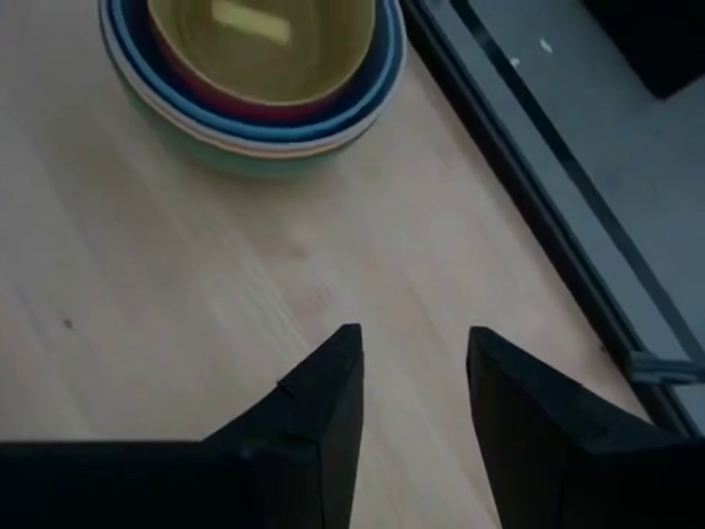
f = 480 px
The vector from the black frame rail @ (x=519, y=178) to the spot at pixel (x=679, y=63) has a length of 165 cm.
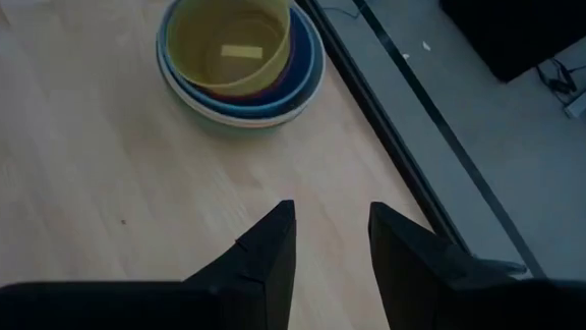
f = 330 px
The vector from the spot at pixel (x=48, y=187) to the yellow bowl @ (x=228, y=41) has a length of 23 cm.
